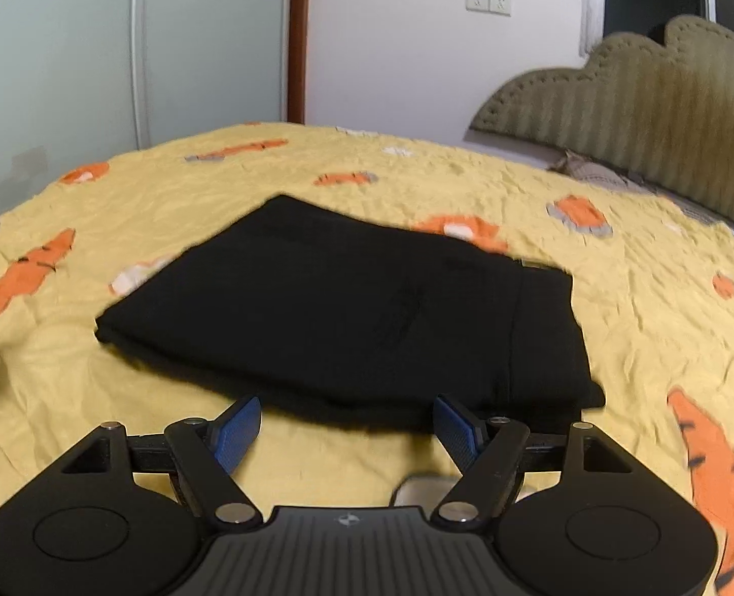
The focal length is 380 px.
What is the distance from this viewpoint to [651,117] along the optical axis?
3.190 feet

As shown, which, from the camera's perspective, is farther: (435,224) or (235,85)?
(235,85)

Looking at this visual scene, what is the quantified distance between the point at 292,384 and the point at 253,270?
0.330 ft

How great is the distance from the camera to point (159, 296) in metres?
0.205

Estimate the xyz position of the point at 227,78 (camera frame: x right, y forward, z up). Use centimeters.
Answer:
(-50.2, 116.3, 81.6)

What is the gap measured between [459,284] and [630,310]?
19.4 cm

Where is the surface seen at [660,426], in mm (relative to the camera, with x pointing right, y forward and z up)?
(185, 176, -77)

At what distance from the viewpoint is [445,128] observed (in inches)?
54.36

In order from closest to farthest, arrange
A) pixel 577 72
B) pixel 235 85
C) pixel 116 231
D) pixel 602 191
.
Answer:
pixel 116 231 → pixel 602 191 → pixel 577 72 → pixel 235 85

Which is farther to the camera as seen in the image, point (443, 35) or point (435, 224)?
point (443, 35)

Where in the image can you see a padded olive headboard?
(657, 99)

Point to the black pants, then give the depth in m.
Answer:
(352,318), 0.210 m

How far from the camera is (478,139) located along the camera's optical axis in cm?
134.6

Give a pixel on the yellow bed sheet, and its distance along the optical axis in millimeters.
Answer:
(301, 175), 553 millimeters

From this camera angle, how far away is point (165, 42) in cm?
84.2

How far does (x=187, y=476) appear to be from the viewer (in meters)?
0.064

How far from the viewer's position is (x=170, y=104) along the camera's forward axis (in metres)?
0.962

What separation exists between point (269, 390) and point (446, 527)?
0.441ft

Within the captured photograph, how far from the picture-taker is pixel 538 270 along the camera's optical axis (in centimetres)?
25.9

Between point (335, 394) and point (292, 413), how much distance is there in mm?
26
